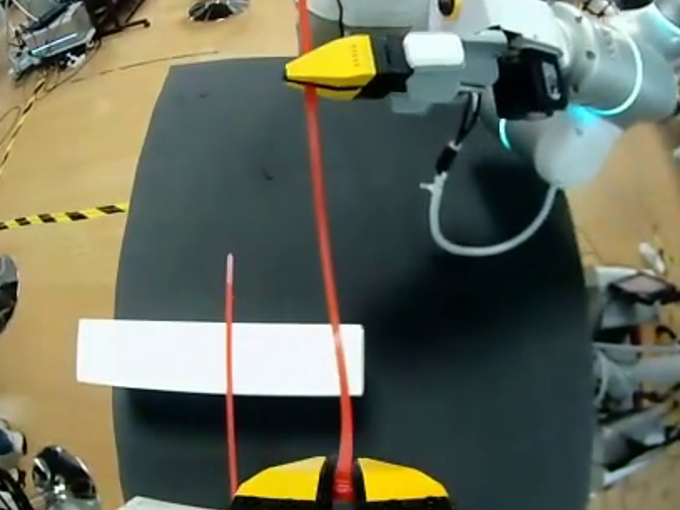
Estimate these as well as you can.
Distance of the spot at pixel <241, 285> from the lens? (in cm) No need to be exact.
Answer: About 41 centimeters.
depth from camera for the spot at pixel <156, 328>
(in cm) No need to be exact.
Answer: About 28 centimeters.
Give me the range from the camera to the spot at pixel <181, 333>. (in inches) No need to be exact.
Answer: About 11 inches.
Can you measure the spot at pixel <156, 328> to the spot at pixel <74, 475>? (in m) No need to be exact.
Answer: About 1.28 meters.
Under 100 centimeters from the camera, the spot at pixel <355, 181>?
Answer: Yes.
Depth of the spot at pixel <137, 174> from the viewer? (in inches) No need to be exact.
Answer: About 18 inches.
